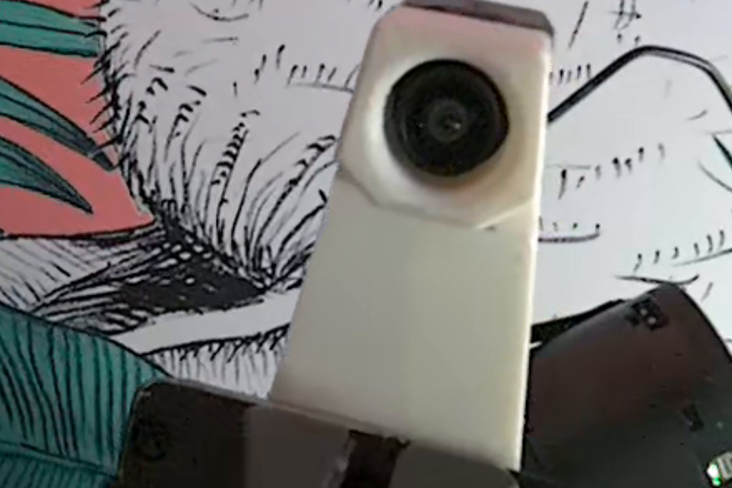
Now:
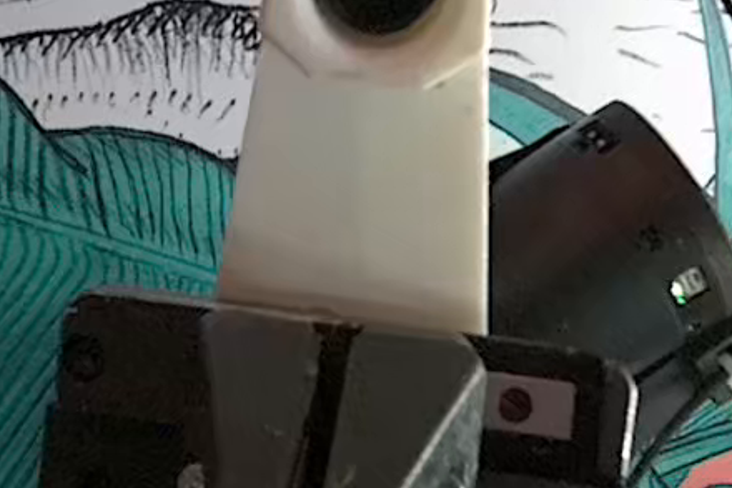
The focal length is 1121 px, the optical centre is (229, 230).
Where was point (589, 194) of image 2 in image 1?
moved
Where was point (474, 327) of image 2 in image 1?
moved
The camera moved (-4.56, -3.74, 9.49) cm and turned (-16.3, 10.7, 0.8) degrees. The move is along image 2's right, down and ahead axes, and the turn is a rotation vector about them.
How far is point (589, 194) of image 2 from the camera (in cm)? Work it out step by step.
Match in image 1: it moved, so can't triangulate
Estimated depth ≈ 26.3 cm
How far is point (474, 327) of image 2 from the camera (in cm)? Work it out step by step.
Match in image 1: it moved, so can't triangulate
Estimated depth ≈ 20.5 cm
